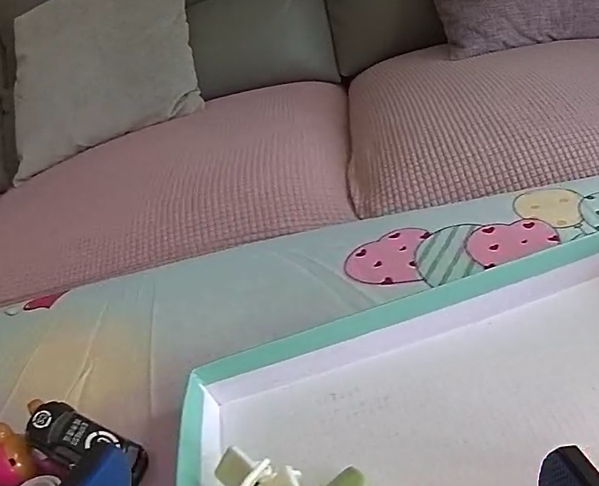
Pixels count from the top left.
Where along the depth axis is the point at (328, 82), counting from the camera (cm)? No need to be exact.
~92 centimetres
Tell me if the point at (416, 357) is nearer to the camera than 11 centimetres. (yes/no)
no
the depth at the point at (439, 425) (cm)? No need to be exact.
~21 centimetres
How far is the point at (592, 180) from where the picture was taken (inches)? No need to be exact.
~13 inches
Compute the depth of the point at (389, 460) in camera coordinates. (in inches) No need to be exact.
~8 inches
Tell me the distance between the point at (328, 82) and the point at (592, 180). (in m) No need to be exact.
~0.66 metres
